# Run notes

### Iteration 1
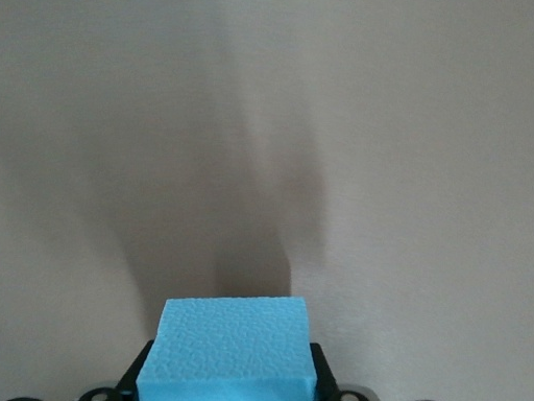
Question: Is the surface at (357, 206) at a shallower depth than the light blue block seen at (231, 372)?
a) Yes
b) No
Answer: b)

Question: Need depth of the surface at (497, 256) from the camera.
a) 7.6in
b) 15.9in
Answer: a)


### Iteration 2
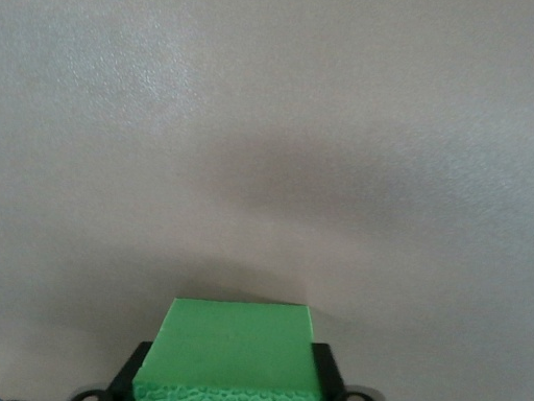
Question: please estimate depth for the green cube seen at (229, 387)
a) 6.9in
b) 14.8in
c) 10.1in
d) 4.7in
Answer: d)


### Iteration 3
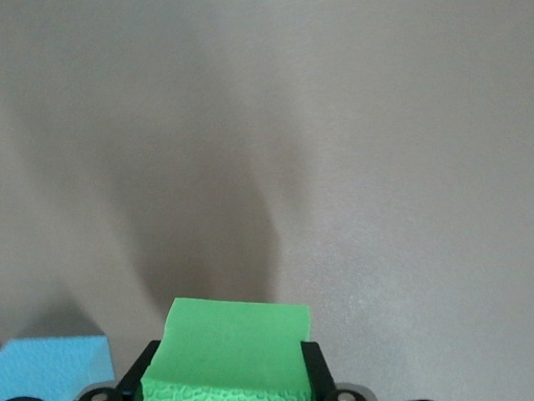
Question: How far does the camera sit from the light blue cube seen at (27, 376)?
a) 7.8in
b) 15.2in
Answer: a)

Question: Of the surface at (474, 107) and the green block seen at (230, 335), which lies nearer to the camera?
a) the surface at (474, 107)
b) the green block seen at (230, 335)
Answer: b)

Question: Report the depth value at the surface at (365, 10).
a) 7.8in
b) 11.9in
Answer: a)


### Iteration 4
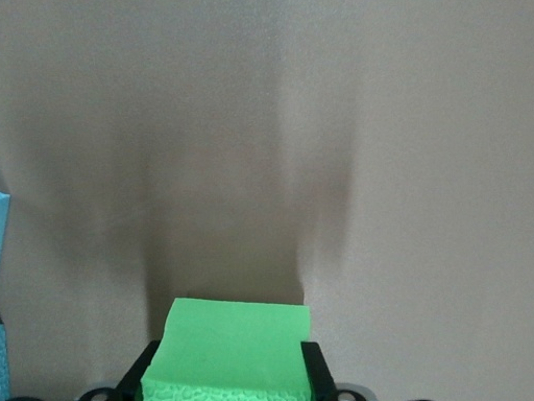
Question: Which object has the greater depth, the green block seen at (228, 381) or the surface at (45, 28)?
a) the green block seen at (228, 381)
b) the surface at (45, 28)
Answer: b)

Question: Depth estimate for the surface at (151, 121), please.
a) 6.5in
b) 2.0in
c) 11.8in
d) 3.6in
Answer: a)

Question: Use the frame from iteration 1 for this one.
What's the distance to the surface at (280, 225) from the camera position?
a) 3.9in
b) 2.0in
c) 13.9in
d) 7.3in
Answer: d)


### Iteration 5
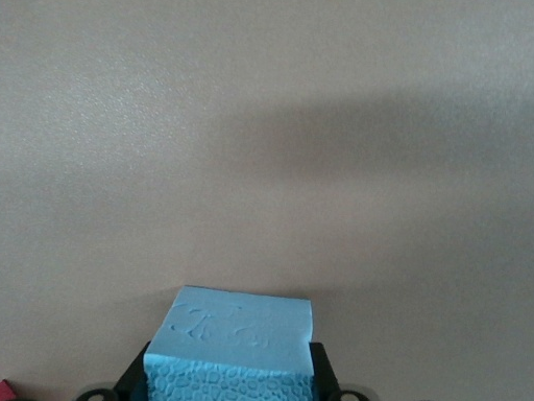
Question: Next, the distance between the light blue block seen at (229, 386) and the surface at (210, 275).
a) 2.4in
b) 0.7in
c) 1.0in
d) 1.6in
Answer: a)

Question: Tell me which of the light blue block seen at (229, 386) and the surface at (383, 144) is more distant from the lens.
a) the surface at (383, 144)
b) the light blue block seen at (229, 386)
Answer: a)

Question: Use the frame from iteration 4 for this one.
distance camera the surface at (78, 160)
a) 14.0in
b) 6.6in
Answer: b)

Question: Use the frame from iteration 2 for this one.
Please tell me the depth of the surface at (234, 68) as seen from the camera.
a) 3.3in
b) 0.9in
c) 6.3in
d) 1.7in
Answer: c)

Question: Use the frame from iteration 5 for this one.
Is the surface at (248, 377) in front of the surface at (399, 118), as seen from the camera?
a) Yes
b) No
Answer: a)

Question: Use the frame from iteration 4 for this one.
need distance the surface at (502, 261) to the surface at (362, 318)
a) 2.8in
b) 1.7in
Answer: a)

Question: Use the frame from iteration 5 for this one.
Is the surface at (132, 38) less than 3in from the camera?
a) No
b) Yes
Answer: a)

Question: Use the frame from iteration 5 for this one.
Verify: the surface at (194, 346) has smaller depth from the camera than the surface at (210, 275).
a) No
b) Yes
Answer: b)

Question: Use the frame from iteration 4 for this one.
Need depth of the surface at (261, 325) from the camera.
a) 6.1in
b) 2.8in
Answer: a)

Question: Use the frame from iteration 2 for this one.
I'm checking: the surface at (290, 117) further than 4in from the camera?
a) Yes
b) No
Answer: a)

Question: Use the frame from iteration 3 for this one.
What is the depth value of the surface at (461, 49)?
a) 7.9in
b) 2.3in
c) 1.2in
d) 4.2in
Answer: a)

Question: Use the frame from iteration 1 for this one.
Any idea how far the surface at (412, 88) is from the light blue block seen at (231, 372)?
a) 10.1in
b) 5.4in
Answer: b)

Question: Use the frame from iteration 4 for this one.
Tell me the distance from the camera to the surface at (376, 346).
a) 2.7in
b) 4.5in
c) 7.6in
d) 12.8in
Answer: c)

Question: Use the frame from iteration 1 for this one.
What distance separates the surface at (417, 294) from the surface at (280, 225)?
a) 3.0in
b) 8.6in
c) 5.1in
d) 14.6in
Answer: a)

